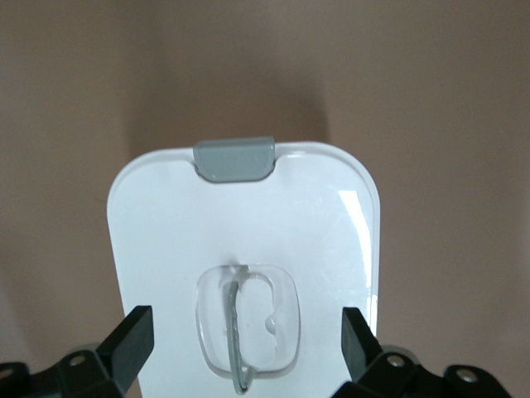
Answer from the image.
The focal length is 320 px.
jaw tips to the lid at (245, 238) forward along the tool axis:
11.3cm
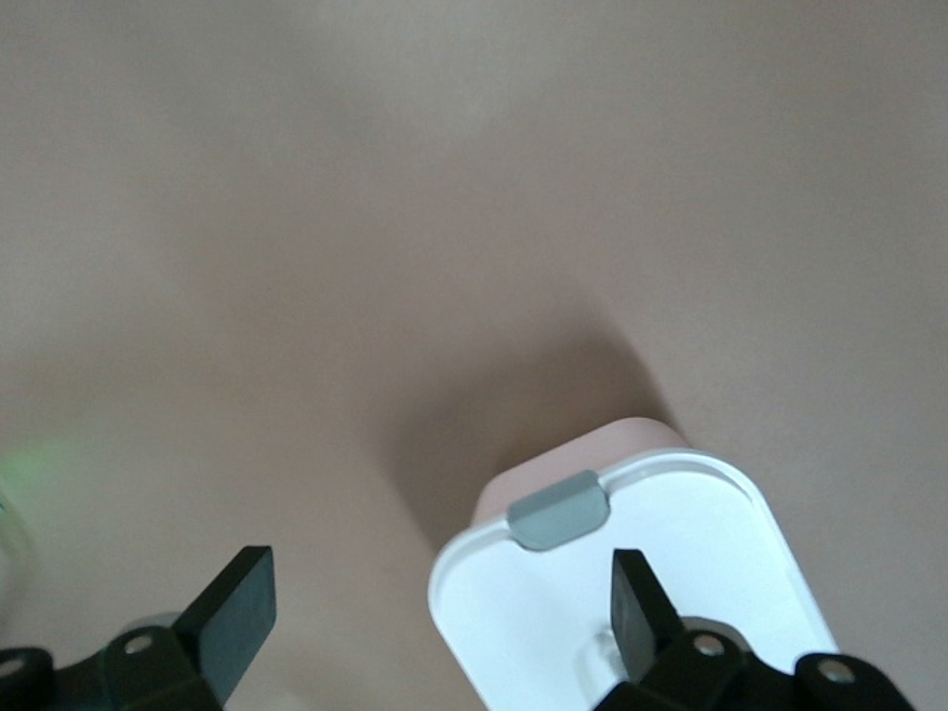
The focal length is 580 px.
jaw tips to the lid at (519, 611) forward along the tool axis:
21.4cm
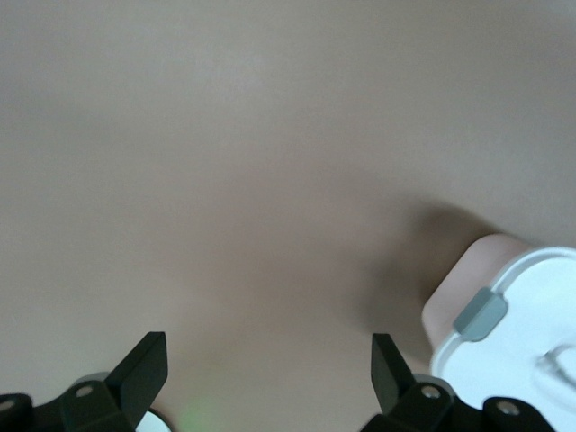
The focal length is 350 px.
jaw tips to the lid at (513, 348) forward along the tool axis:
24.2cm
